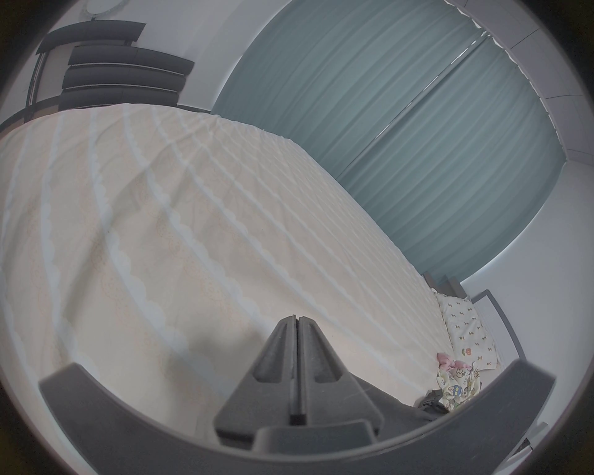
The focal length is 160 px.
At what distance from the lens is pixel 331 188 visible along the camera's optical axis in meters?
0.775

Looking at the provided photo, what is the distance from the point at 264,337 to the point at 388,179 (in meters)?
1.423

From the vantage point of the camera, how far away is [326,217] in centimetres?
47.8

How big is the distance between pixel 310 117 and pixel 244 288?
1.532 meters

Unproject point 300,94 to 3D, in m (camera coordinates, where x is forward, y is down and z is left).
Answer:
(1.147, -1.282, -0.038)

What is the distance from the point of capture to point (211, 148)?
32.0 centimetres

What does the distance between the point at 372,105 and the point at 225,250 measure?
4.954 feet

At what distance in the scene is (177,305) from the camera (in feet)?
0.389

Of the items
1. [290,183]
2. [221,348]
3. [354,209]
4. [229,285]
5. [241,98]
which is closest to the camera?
[221,348]

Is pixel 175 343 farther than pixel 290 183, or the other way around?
pixel 290 183

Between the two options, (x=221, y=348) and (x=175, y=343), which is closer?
(x=175, y=343)

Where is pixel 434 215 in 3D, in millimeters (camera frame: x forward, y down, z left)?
(1121, -195, -1195)

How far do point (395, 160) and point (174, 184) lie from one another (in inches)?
56.64

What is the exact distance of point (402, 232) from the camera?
129.2 cm

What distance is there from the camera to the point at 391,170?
1.140m

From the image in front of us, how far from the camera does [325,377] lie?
49 mm

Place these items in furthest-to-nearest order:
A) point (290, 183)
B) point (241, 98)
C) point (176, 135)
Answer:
point (241, 98) → point (290, 183) → point (176, 135)

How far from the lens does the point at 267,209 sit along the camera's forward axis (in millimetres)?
305

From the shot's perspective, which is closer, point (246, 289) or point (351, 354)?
point (246, 289)

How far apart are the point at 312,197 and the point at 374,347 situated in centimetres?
43.3

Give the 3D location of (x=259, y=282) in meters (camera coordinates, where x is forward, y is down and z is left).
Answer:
(0.194, 0.056, 0.046)

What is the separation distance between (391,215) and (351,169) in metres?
0.527

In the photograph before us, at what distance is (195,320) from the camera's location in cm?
12.1
